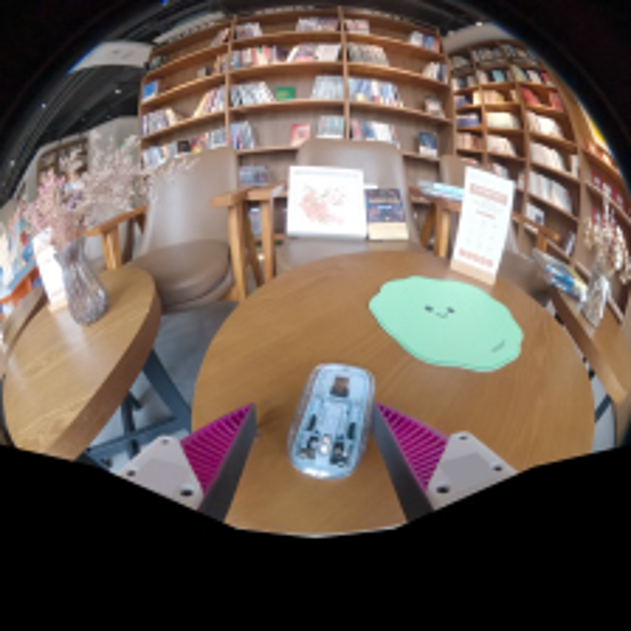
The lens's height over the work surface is 19.6 cm.
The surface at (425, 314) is 0.0 cm above the work surface.
